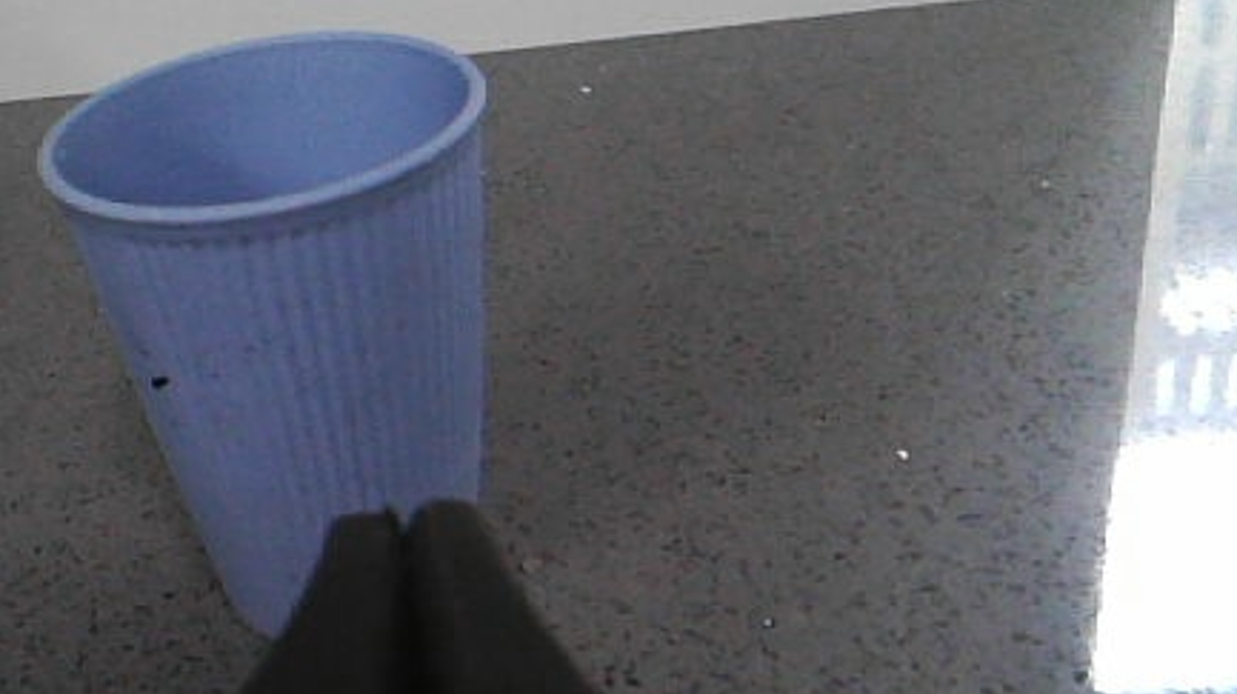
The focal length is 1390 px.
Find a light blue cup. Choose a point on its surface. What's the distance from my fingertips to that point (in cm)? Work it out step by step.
Where the fingertips would meet: at (427, 612), depth ≈ 11.7 cm
Light blue cup: at (341, 335), depth ≈ 24.6 cm
Forward = object depth − fingertip depth = 24.6 − 11.7 = 12.9 cm
Right of the fingertips ≈ -1.4 cm
Down from the fingertips ≈ -1.4 cm
Total distance = √(forward² + right² + down²) = √(12.9² + (-1.4)² + (-1.4)²) = 13.1 cm
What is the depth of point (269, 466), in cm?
25.7
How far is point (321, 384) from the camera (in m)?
0.249
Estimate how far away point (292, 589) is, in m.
0.274
